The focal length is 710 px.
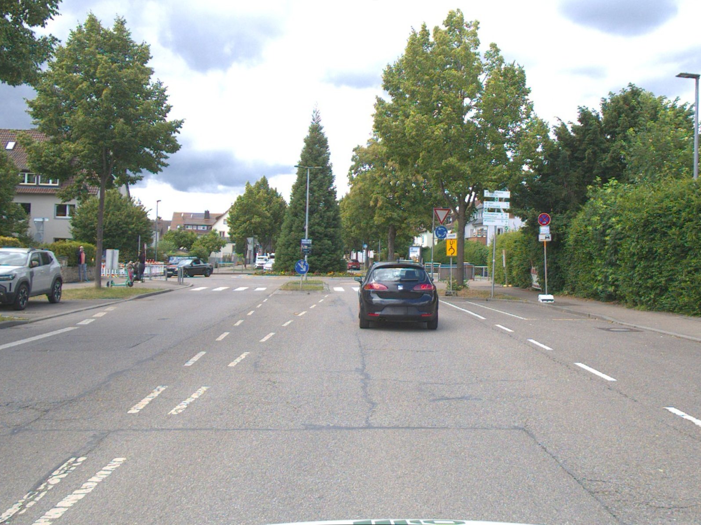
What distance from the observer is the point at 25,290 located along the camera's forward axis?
19.8m

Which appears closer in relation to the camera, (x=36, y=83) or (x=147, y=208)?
(x=36, y=83)

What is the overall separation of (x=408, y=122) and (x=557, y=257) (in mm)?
8131

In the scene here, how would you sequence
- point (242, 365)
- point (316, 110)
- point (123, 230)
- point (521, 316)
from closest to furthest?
1. point (242, 365)
2. point (521, 316)
3. point (316, 110)
4. point (123, 230)

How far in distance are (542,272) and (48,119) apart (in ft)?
68.3

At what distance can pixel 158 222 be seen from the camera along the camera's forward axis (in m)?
63.6

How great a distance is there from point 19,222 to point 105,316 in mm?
44277

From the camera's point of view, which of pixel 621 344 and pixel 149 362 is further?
pixel 621 344

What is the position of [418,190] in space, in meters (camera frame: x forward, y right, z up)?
(76.89, 7.36, 7.44)

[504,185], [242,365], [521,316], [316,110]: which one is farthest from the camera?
[316,110]

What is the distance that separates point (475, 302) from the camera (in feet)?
83.1

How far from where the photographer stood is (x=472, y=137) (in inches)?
1113

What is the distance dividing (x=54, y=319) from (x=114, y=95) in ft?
38.5

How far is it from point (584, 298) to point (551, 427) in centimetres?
2010

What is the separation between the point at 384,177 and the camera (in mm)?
79151

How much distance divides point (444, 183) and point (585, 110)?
6.50m

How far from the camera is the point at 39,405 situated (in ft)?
24.3

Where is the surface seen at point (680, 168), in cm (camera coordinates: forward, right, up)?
(2199, 1041, 283)

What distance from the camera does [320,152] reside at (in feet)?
181

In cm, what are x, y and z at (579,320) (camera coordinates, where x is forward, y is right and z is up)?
(1814, 594, -142)

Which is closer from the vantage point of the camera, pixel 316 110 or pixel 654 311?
pixel 654 311

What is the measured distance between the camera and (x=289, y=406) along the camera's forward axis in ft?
24.3

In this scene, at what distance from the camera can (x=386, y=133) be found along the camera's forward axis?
27.9 metres
